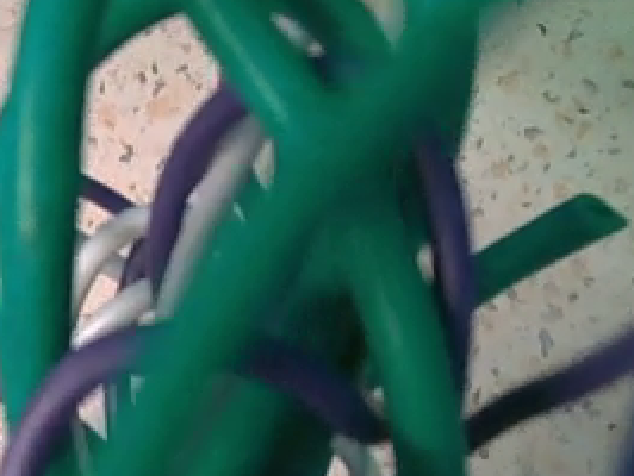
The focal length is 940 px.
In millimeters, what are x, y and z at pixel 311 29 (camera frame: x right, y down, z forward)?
(-1, -15, 66)

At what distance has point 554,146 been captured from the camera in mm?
166

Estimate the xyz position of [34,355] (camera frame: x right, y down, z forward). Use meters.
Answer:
(-0.018, 0.008, 0.058)

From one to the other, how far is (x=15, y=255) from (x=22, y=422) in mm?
11

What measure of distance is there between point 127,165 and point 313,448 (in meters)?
0.121

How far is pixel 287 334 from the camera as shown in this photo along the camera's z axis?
66 millimetres

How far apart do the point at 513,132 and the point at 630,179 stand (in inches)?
0.82

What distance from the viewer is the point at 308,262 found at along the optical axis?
0.063m

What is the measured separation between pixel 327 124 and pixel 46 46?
0.71 inches

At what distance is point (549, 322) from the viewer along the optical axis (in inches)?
6.32

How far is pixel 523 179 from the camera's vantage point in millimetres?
166

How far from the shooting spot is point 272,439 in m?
0.068

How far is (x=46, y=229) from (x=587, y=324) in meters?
0.120

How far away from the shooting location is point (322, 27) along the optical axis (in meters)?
0.066

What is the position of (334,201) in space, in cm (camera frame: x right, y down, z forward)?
(0.1, -0.2, 6.1)

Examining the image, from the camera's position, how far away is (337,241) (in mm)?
63

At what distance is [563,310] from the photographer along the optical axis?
0.526ft
